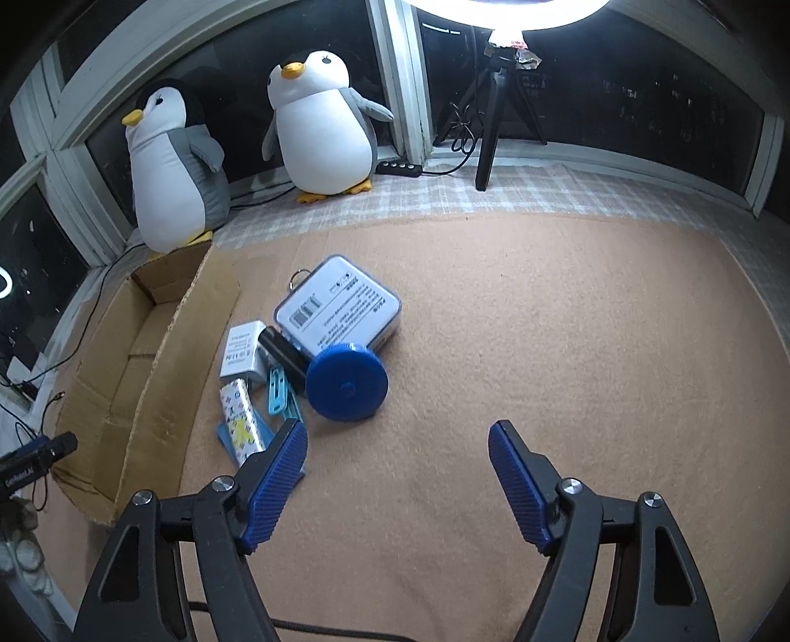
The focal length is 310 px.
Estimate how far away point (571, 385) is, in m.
0.18
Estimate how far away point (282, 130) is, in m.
0.29
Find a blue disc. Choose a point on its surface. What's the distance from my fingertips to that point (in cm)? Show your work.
Where the fingertips would meet: at (399, 427), depth ≈ 12.9 cm
Blue disc: at (346, 378), depth ≈ 17.6 cm
Ahead = object depth − fingertip depth = 17.6 − 12.9 = 4.7 cm
Right of the fingertips ≈ -3.0 cm
Down from the fingertips ≈ -1.6 cm
Straight-line distance = √(ahead² + right² + down²) = √(4.7² + (-3.0)² + (-1.6)²) = 5.8 cm
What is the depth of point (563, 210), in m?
0.30
